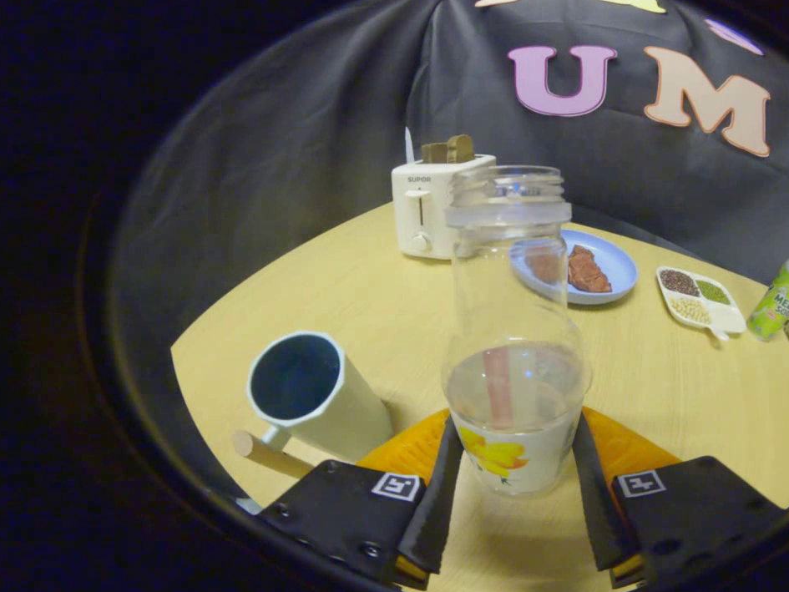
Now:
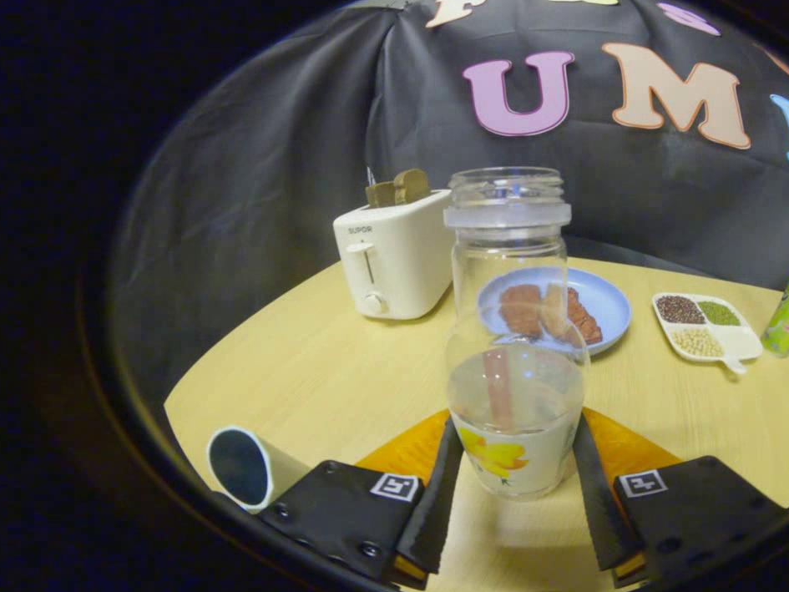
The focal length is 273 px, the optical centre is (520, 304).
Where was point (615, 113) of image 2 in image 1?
[647, 109]
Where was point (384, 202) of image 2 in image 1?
[436, 159]
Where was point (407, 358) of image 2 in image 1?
[444, 293]
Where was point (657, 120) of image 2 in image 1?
[684, 120]
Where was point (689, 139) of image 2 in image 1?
[711, 140]
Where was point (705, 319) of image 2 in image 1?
[700, 293]
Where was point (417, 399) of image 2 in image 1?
[453, 325]
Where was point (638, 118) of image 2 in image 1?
[667, 115]
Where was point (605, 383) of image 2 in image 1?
[610, 330]
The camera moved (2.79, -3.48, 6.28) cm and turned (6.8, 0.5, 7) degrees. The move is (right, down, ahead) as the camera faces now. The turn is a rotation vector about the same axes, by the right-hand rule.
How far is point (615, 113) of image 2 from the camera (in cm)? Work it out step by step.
Same point in image 1: (647, 109)
Lens distortion: too large to triangulate
Depth by eye ≈ 42.9 cm
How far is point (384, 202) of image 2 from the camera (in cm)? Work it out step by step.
Same point in image 1: (436, 159)
Lens distortion: too large to triangulate
Depth by eye ≈ 34.4 cm
